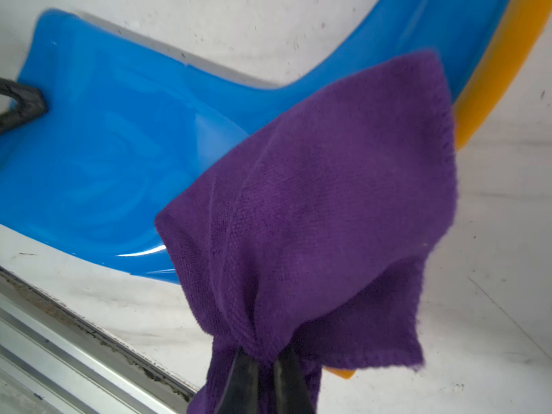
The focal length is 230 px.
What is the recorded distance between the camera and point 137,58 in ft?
0.521

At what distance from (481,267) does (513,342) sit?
0.049 m

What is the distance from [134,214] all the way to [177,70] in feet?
0.332

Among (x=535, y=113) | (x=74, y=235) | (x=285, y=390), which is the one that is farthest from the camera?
(x=74, y=235)

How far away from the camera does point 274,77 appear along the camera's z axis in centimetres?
16.5

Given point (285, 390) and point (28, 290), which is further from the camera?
point (28, 290)

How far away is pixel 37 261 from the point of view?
19.2 centimetres

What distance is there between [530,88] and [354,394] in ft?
0.741

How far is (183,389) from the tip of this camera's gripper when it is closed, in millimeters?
144

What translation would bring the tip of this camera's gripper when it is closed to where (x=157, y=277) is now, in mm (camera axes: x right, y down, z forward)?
(-90, 1, 83)

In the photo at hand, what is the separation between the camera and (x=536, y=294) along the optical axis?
157 millimetres

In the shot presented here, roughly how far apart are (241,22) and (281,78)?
0.050 metres

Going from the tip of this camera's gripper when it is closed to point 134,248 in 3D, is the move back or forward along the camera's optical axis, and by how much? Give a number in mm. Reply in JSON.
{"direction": "forward", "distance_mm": 80}

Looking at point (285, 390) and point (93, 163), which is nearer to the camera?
point (285, 390)

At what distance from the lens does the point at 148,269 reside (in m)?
0.178

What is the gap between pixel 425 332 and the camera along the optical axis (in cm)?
16.3

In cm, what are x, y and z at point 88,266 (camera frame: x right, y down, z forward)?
(-15.6, 4.6, 18.7)

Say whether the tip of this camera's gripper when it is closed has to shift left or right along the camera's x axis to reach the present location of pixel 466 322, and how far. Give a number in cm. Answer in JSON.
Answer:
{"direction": "right", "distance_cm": 13.1}

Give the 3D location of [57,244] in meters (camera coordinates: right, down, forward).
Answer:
(-0.181, 0.029, 0.185)

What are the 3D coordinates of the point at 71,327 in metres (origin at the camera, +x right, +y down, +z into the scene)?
(-0.178, 0.098, 0.194)

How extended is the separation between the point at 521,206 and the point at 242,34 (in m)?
0.219

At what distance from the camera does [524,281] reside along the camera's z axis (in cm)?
15.7

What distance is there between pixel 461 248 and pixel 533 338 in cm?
6.8

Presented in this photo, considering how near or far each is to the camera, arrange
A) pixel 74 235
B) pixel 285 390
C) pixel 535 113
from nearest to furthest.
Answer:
pixel 285 390 < pixel 535 113 < pixel 74 235

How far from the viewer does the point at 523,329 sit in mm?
157

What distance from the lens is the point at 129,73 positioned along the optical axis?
0.522 feet

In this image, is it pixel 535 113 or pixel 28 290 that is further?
pixel 28 290
